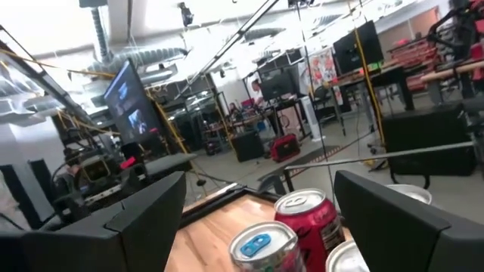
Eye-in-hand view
[request] fingertips to the can tops at (300, 202), forward component along the gripper's pointing direction only?
Options: 11.1cm | 7.5cm | 16.5cm | 24.5cm
[reply] 11.1cm
[request] Am I to the right of the can tops at (300, 202), meaning I should slide left?
Options: No | Yes
[reply] No
[request] How far is the can tops at (300, 202) from the tool's pointing line, up or down, in the wrist camera image?
Options: up 9.1cm | down 9.1cm
[reply] down 9.1cm
